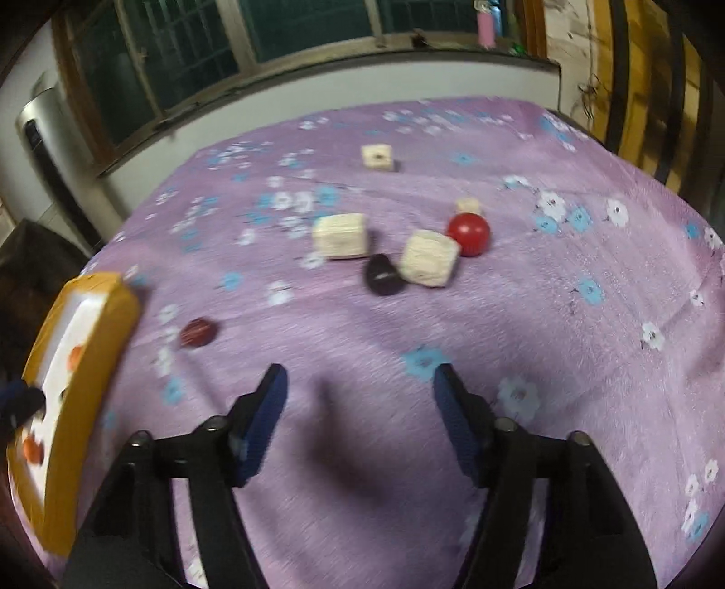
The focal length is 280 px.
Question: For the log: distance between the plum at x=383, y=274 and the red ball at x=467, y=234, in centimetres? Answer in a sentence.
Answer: The plum at x=383, y=274 and the red ball at x=467, y=234 are 5.8 cm apart.

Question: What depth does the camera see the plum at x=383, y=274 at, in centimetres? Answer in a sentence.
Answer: The camera is separated from the plum at x=383, y=274 by 15.5 cm.

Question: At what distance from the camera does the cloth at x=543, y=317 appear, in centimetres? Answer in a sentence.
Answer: Measured from the camera, the cloth at x=543, y=317 is 13.3 cm away.

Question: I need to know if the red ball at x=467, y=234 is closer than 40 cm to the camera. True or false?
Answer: True

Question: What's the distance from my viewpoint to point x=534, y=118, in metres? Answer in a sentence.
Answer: The estimated depth of point x=534, y=118 from the camera is 0.282 m.

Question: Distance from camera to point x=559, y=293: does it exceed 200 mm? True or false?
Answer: False

